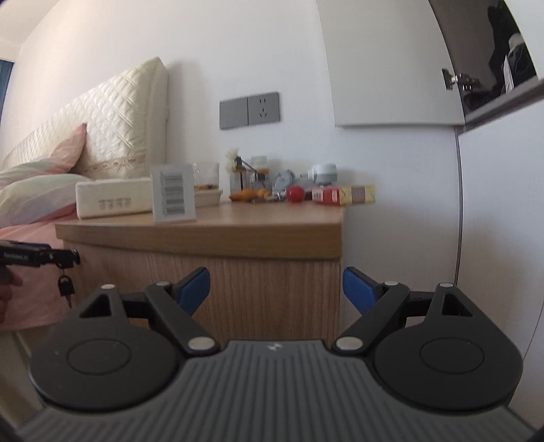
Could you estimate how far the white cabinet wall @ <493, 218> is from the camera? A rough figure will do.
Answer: approx. 14 inches
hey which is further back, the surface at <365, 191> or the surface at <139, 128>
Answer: the surface at <139, 128>
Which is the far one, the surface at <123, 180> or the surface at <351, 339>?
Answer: the surface at <123, 180>
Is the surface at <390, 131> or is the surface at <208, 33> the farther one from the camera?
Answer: the surface at <208, 33>
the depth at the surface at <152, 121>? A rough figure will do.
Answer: approx. 25 inches
